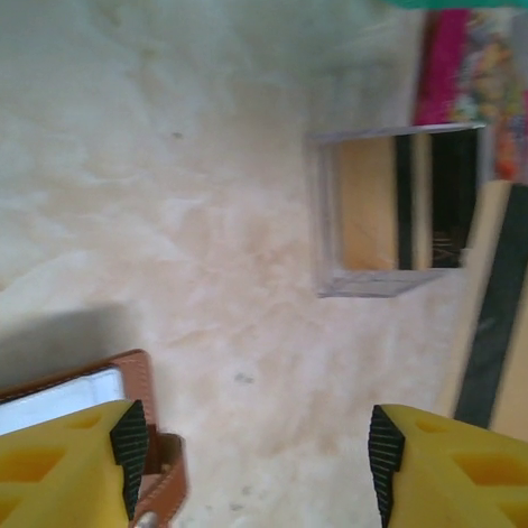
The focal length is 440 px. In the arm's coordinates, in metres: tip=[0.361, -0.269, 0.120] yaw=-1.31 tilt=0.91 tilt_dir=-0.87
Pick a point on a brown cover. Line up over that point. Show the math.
Brown cover: at (164, 489)
Going straight down, the gripper lands at: (41, 334)
Gap right in the picture ≈ 0.025 m
Gap up in the picture ≈ -0.055 m
Picture right, in the arm's axes = (cos(yaw), sin(yaw)) = (cos(-1.31), sin(-1.31)) = (0.258, -0.966)
Picture up, in the arm's axes = (-sin(yaw), cos(yaw)) = (0.966, 0.258)
Move = gap right · picture right + gap up · picture up = 0.025 · (0.258, -0.966) + (-0.055) · (0.966, 0.258) = (-0.047, -0.038) m
New position = tip + move = (0.361, -0.269) + (-0.047, -0.038) = (0.314, -0.307) m
Distance to move = √((-0.047)² + (-0.038)²) = 0.060 m
Lined up before moving (within 0.02 m)? 0.060 ≥ 0.02, so no
